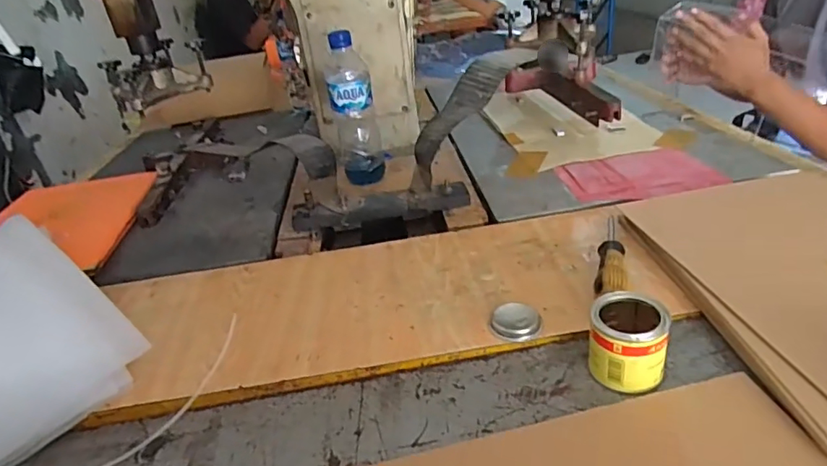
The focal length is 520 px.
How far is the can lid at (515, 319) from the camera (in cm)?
47.9
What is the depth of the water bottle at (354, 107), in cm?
78.0
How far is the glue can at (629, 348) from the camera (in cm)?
41.3
